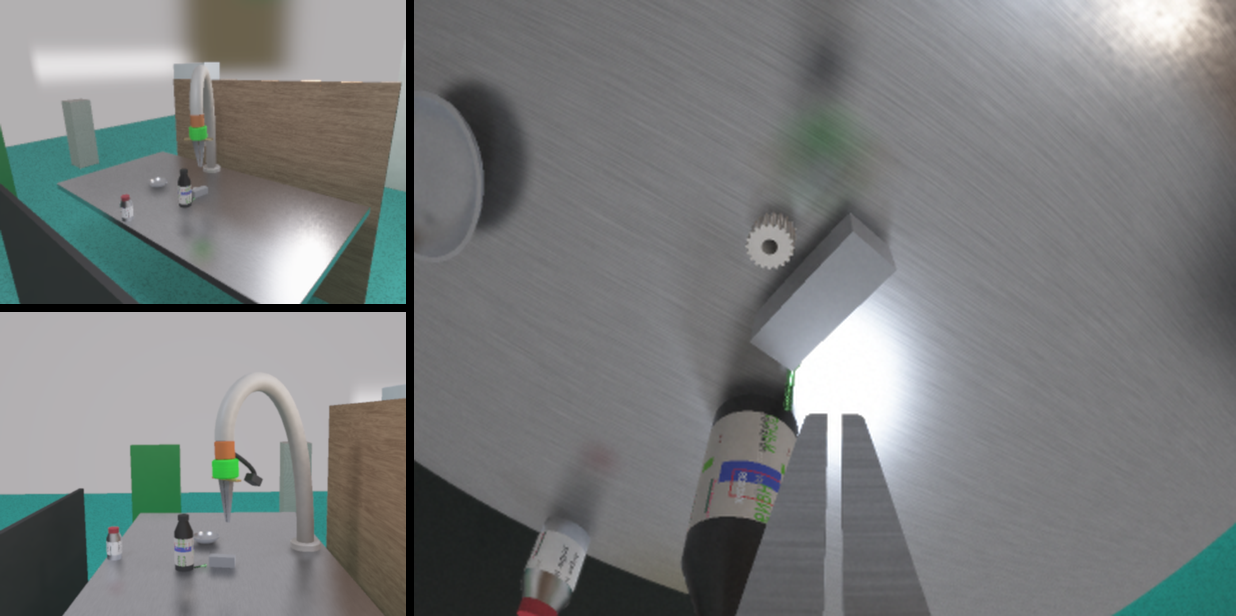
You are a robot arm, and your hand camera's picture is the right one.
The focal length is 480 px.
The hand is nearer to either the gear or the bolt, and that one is the gear.
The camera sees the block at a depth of 20.4 cm.
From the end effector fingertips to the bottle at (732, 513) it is 10.1 cm.
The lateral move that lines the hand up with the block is 0.6 cm to the left.
